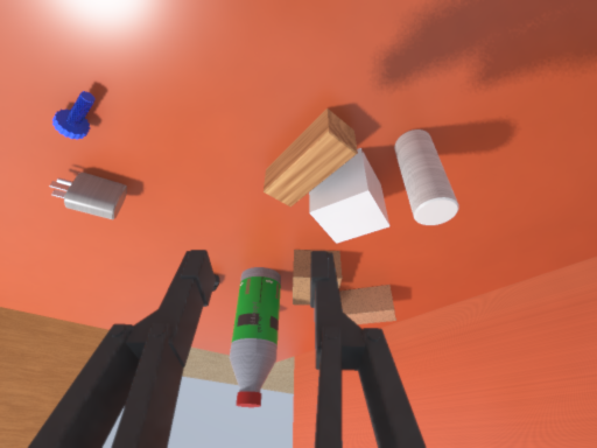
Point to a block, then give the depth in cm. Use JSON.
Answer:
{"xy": [310, 159], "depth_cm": 24.6}

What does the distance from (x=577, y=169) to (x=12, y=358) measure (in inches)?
86.94

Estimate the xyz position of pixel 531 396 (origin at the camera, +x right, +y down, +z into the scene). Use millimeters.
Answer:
(366, 271, 480)

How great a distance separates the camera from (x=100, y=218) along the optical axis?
36.4 cm

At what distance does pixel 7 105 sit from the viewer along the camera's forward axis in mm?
249

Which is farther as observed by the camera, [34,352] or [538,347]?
[34,352]

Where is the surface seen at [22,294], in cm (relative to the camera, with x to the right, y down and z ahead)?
(-48.4, 12.4, 53.5)

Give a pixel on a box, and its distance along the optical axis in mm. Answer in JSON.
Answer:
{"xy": [303, 274], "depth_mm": 386}

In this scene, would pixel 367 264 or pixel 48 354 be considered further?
pixel 48 354

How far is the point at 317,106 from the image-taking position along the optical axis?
24.5 cm

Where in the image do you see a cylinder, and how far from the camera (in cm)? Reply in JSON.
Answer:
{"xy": [425, 179], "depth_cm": 22.4}

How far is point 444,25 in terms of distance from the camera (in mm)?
199

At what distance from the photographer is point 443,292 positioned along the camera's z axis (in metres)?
0.50

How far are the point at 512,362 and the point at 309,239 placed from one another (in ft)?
1.40

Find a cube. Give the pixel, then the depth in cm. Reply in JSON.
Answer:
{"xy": [350, 201], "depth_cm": 25.3}

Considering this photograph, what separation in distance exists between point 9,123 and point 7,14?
100 mm

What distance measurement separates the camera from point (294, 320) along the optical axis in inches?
24.09

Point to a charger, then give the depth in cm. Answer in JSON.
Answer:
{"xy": [91, 195], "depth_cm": 28.9}

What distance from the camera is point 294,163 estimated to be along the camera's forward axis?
9.89 inches

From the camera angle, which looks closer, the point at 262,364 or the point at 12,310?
the point at 262,364

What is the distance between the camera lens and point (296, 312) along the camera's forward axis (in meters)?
0.58

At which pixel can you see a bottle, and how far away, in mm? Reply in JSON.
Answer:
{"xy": [255, 333], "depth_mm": 389}

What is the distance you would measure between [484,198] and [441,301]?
0.27m
